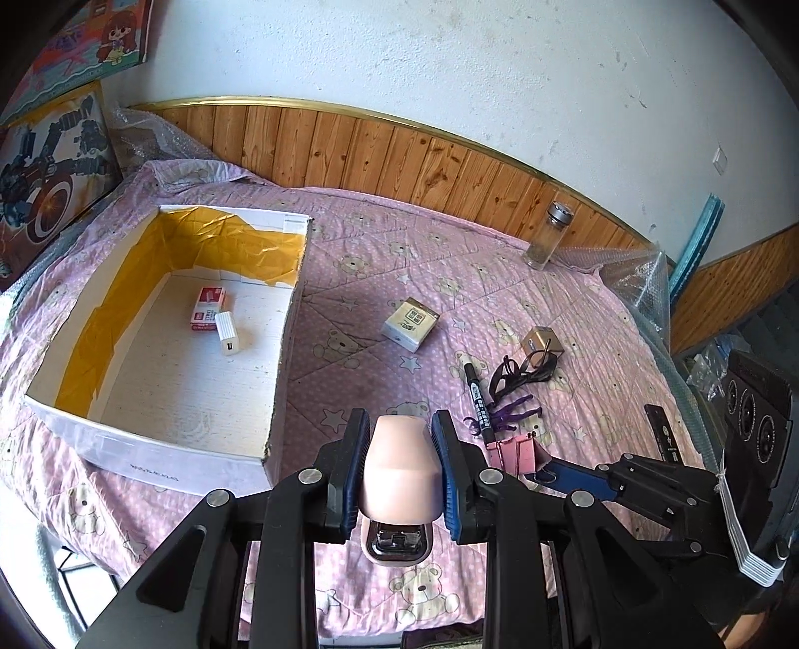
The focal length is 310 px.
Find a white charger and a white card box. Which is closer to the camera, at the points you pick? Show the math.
White charger: pixel (227, 340), depth ~ 30.6 cm
White card box: pixel (411, 325), depth ~ 41.1 cm
Depths: 30.6 < 41.1
Answer: white charger
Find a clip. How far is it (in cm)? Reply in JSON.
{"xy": [520, 450], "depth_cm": 13.4}
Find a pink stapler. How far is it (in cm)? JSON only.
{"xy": [402, 470], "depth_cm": 7.9}
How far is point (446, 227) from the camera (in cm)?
74.4
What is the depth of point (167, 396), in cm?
25.9
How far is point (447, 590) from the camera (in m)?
0.209
